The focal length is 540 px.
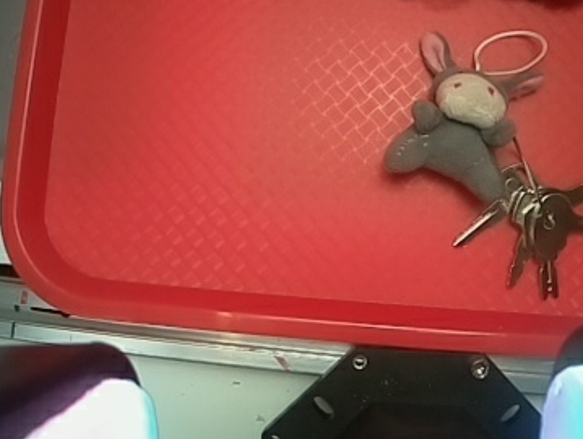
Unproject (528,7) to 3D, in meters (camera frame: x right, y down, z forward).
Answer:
(0.129, -0.116, 0.275)

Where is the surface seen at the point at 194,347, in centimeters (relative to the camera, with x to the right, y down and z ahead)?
(-5.2, 6.8, 29.4)

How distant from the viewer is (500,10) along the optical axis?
0.908ft

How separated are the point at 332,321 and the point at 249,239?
6.1 cm

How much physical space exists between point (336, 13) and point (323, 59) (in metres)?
0.027

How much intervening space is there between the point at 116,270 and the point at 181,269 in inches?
1.41

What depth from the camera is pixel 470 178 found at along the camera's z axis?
25.9 cm

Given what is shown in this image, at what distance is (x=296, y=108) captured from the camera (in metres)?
0.289

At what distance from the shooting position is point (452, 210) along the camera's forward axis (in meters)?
0.278

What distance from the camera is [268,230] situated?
28.9cm

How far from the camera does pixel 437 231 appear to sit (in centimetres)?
27.9

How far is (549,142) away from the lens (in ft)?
0.893

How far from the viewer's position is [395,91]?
283mm

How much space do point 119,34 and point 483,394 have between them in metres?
0.274

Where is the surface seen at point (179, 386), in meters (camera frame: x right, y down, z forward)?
(-0.060, 0.089, 0.295)

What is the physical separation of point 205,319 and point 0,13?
8.65 inches

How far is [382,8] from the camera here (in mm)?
285

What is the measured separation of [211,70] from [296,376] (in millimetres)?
171
